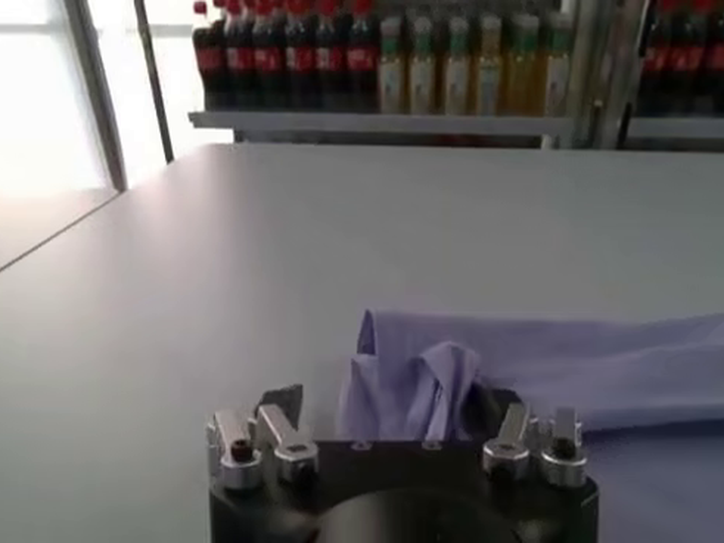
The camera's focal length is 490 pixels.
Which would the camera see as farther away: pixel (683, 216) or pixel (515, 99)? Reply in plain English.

Pixel (515, 99) is deeper.

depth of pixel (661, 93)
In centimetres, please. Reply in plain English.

Roughly 106.4cm from the viewpoint.

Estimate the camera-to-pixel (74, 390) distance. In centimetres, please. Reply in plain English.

It's roughly 26.0cm from the lens.

